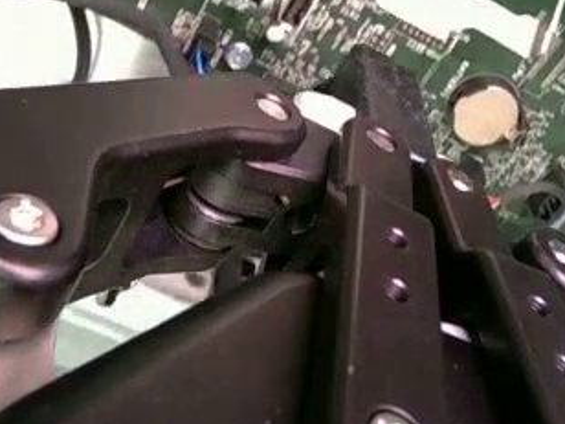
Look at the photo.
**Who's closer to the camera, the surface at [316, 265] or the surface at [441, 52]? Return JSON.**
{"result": "surface at [316, 265]"}

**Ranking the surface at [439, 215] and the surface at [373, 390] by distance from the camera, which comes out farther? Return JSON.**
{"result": "surface at [439, 215]"}

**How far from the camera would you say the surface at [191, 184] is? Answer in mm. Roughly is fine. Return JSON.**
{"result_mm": 113}

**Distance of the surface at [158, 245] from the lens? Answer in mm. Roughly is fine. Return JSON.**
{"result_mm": 113}

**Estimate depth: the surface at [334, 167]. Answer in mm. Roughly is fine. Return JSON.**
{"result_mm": 117}

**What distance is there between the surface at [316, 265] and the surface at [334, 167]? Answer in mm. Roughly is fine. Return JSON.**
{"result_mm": 20}

